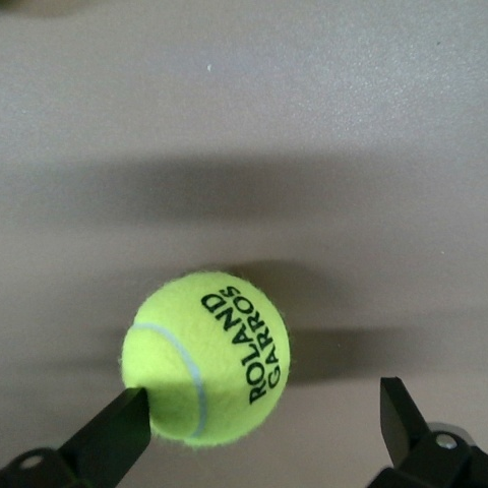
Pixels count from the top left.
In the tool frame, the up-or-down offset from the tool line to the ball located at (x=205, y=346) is 2.8 cm up.
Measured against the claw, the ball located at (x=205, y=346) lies left.
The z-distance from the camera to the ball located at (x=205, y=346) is 13.7 cm.
